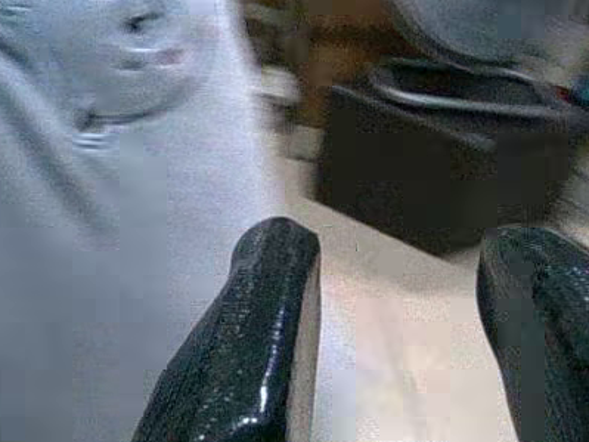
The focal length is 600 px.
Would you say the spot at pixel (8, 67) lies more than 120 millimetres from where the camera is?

yep

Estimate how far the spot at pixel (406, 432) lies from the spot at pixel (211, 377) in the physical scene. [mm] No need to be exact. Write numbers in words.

nine hundred thirty-eight millimetres

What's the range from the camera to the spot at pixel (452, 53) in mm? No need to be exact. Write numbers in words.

one thousand ninety-eight millimetres

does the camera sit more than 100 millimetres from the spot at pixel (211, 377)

nope

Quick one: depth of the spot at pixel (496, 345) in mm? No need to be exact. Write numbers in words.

ninety-one millimetres

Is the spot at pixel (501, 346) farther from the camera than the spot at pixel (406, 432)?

nope

